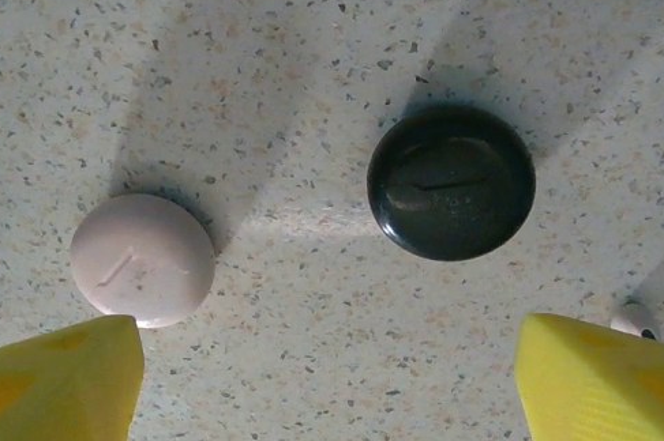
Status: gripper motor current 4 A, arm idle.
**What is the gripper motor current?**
4 A

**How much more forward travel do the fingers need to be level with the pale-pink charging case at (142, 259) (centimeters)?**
Roughly 7.0 cm

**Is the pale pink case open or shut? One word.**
Shut

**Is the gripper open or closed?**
The gripper is open.

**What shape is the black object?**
Round, like a disc.

